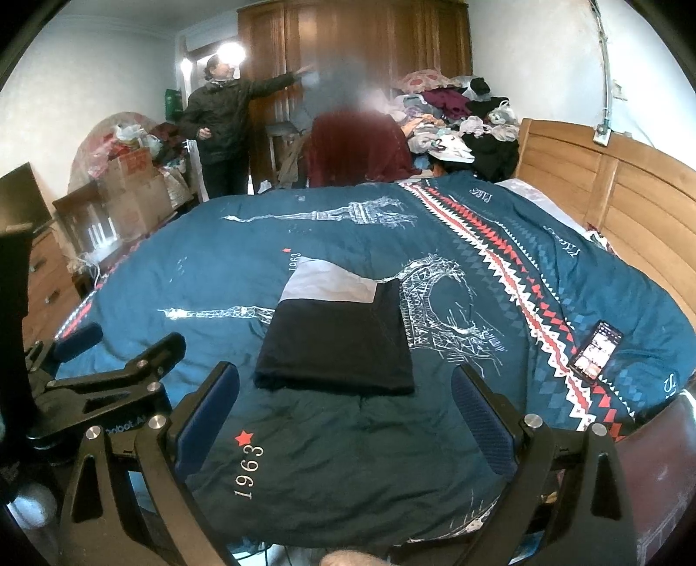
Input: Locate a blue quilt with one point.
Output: (435, 453)
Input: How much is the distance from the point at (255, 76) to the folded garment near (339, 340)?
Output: Around 2.16 m, point to point.
